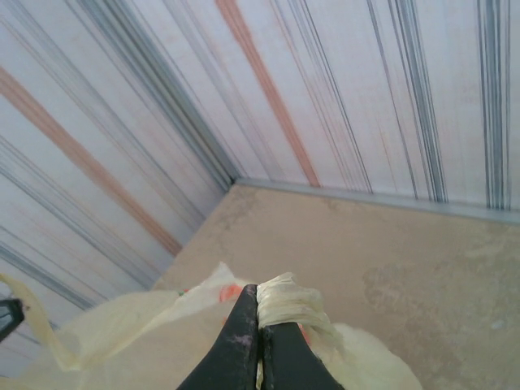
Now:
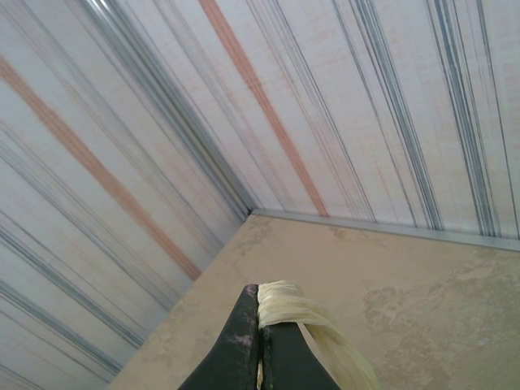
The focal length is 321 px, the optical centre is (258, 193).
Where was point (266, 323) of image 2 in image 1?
on the gripper
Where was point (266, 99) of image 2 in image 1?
[255, 53]
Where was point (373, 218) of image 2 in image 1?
[369, 189]
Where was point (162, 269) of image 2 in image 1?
[138, 245]
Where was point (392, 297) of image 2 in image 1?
[394, 276]
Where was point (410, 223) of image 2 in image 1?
[410, 194]
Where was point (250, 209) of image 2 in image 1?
[233, 178]
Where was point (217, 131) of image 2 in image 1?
[197, 91]
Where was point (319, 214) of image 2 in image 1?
[309, 184]
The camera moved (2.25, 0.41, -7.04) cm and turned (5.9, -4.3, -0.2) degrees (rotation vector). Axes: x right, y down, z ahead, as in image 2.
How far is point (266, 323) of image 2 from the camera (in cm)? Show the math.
In image 1: it moves with the camera, so can't triangulate
Depth ≈ 7.2 cm
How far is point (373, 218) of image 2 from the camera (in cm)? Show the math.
In image 1: (369, 189)
Lens distortion: small
Corrected for the turn = (369, 189) rotated by (-5.9, 4.3, 0.2) degrees = (397, 223)
Parallax in x = 397 − 373 = 24 px
Pixels from centre = 397 − 258 = 139 px
Depth = (focal length × move right − pixels from centre × move ahead) ÷ parallax = (321 × 2.25 − 139 × (-7.04)) ÷ 24 = (722.25 − (-978.56)) ÷ 24 = 1700.81 ÷ 24 = 70.9 cm
